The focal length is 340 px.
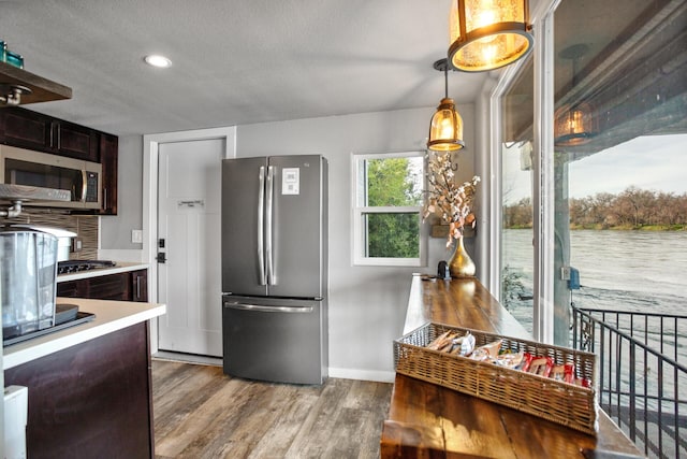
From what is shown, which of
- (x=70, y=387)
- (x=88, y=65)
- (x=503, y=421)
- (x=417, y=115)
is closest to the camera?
(x=503, y=421)

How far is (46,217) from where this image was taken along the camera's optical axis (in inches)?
128

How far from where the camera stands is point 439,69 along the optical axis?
2.13 m

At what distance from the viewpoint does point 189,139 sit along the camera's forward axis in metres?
3.46

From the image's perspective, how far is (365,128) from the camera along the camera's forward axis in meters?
3.02

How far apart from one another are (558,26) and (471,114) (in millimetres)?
1504

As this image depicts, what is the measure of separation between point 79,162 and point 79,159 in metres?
0.08

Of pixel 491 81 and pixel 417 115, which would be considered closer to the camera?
pixel 491 81

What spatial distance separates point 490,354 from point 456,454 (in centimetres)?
31

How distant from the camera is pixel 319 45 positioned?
1.87m

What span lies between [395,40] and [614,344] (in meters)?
1.65

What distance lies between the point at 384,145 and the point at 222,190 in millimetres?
1446

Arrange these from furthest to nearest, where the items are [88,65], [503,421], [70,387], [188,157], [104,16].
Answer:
[188,157], [88,65], [104,16], [70,387], [503,421]

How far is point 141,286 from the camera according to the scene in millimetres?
3457

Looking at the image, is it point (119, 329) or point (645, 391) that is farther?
point (119, 329)

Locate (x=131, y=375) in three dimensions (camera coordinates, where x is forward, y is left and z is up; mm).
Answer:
(1408, 866, -596)

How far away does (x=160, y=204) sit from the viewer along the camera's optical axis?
11.8 feet

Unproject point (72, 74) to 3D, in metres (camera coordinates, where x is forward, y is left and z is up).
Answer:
(2.19, 1.72, 0.98)

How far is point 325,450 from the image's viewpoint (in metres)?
2.03

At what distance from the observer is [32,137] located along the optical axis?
9.18 ft

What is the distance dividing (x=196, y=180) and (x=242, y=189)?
0.87 m

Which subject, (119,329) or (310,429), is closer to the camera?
(119,329)

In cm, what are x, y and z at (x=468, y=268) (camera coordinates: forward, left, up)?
(243, -88, -27)
